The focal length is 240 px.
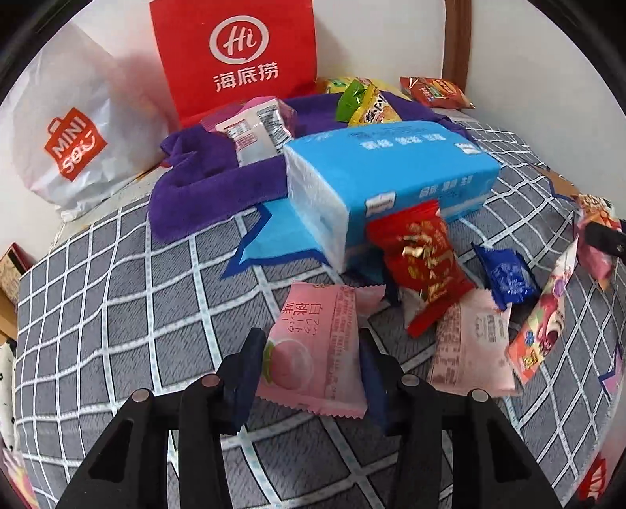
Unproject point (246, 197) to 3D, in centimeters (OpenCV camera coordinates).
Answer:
(-5.2, -4.6, 18.4)

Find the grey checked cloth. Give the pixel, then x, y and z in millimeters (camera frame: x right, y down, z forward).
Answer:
(116, 298), at (-152, 31, 141)

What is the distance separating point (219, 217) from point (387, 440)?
189 mm

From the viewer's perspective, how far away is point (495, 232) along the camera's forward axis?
168 mm

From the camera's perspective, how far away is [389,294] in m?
0.138

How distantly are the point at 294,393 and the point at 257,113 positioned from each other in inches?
9.38

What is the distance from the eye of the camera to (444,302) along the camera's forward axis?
12.1cm

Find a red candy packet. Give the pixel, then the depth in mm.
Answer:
(422, 259), 117 mm

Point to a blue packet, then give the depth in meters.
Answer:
(507, 275), 0.117 meters

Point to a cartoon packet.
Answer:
(543,330)

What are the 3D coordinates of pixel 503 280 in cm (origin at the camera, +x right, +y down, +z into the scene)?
(11.9, 1.4, 11.7)

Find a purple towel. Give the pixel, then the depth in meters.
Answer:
(203, 184), 0.164 meters

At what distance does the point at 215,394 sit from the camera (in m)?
0.064

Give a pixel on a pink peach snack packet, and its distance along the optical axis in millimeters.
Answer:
(314, 350), 97 millimeters

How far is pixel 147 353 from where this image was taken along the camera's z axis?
0.116 m

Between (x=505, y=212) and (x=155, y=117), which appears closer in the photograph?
(x=505, y=212)

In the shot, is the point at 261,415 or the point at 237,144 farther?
the point at 237,144

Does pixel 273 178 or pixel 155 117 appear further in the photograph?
pixel 155 117

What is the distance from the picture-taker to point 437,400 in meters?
0.059

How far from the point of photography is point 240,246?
168 millimetres

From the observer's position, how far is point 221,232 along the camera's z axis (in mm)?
179

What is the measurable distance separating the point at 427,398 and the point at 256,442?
0.264 ft

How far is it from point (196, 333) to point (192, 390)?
0.070 metres
